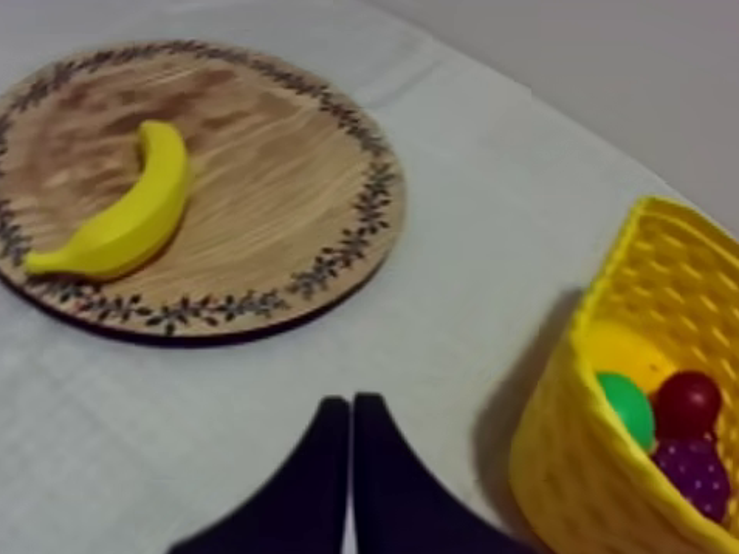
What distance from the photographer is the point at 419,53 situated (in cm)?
59.2

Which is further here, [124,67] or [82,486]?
[124,67]

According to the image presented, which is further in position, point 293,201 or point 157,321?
point 293,201

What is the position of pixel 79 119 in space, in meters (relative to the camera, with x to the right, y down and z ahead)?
(-0.207, -0.113, 0.385)

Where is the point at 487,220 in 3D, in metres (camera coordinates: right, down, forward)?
(0.087, -0.042, 0.441)

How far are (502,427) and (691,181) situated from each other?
1.347 ft

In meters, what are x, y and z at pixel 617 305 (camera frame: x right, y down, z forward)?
(0.172, 0.020, 0.393)

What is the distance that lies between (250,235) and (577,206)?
28.5 centimetres

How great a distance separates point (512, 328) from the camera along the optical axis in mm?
376

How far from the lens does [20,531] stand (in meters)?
0.211

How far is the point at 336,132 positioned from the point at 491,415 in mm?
238

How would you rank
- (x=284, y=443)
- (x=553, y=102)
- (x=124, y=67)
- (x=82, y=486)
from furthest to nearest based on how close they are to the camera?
1. (x=553, y=102)
2. (x=124, y=67)
3. (x=284, y=443)
4. (x=82, y=486)

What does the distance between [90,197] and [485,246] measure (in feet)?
0.877

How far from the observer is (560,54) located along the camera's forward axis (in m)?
0.585

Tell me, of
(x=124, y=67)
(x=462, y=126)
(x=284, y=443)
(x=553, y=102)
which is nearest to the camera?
(x=284, y=443)

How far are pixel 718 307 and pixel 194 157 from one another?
0.373m

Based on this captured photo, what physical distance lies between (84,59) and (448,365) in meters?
0.363

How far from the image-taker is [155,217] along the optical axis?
11.95 inches

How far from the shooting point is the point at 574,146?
562 mm

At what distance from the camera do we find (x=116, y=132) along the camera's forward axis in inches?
15.27

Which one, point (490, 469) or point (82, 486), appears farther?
point (490, 469)

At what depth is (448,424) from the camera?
0.315 m

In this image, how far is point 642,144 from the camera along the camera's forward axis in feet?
1.908
